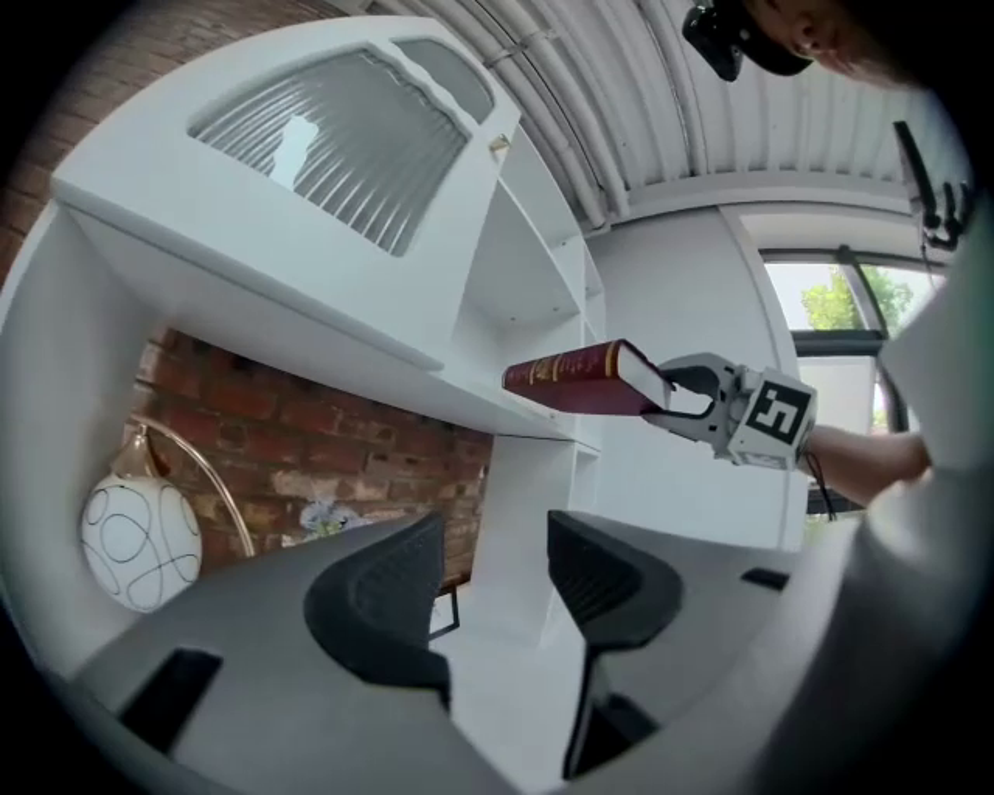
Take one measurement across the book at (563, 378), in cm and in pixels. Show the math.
True size ≈ 22.5 cm
Edge pixels: (503, 378), (662, 378)
Size in the image = 662 - 503 = 159 px
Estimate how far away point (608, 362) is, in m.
0.221
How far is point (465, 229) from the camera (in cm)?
19.1
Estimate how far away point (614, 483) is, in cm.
93.6
